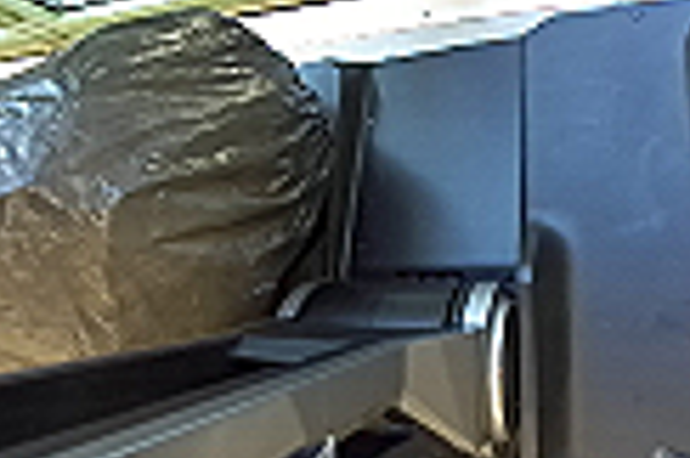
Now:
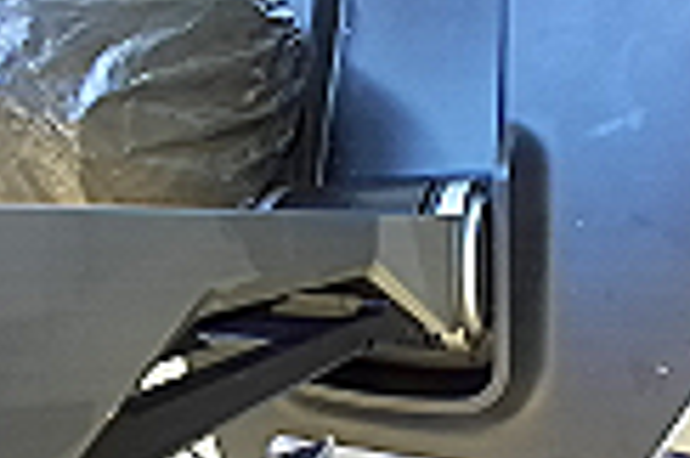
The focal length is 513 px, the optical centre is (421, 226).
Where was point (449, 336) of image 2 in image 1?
[477, 450]
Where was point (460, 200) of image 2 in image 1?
[485, 312]
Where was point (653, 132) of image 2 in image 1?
[676, 235]
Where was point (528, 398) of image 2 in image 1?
out of view
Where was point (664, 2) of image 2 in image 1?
[682, 106]
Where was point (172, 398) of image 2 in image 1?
out of view
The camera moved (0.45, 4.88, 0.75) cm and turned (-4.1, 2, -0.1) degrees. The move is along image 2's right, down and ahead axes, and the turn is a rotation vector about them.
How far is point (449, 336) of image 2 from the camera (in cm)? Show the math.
In image 1: (477, 450)
Lens distortion: small
With the camera's turn undone = (477, 450) rotated by (4.1, -2, 0.1) degrees = (457, 407)
Disparity in y = 407 − 336 = 71 px
Pixels from centre = 407 − 226 = 181 px
Depth = (focal length × move down − pixels from centre × move ahead) / disparity = (513 × 4.88 − 181 × 0.75) / 71 = (2503.44 − 135.75) / 71 = 2367.69 / 71 = 33.3 cm
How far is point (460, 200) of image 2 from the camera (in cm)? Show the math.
In image 1: (485, 312)
Lens distortion: small
With the camera's turn undone = (485, 312) rotated by (4.1, -2, 0.1) degrees = (466, 274)
Disparity in y = 274 − 200 = 74 px
Pixels from centre = 274 − 226 = 48 px
Depth = (focal length × move down − pixels from centre × move ahead) / disparity = (513 × 4.88 − 48 × 0.75) / 74 = (2503.44 − 36) / 74 = 2467.44 / 74 = 33.3 cm
